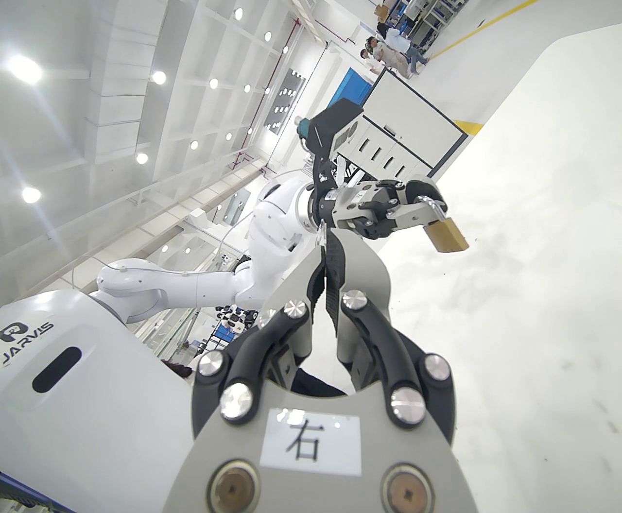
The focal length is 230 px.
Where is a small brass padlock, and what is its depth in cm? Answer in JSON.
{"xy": [448, 237], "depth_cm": 22.8}
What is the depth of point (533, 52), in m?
1.52
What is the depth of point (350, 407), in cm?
5.9
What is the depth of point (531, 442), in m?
0.16
